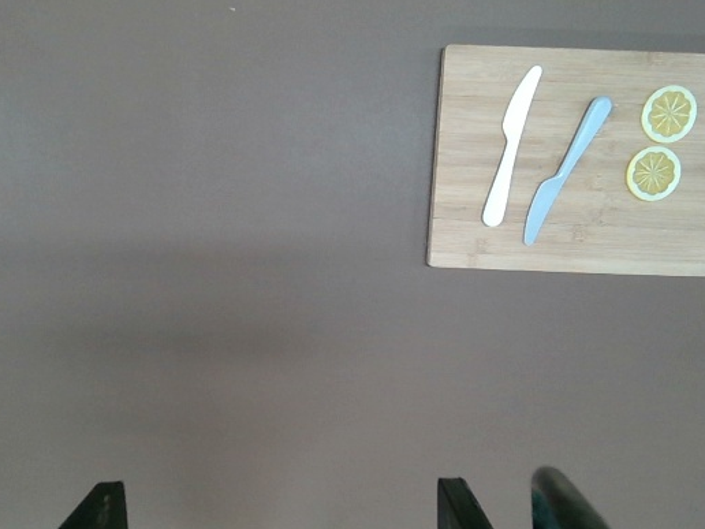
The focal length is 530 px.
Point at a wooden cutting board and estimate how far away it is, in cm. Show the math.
Pixel: (600, 230)
Opposite edges: (585, 271), (593, 51)
Apparent size = √((593 − 585)² + (271 − 51)²) = 220 px
Real size ≈ 23.6 cm
Depth = focal length × real size ÷ apparent size = 530 × 23.6 ÷ 220 = 56.9 cm
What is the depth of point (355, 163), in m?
0.592
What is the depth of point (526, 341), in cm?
62.8
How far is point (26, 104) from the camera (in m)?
0.584
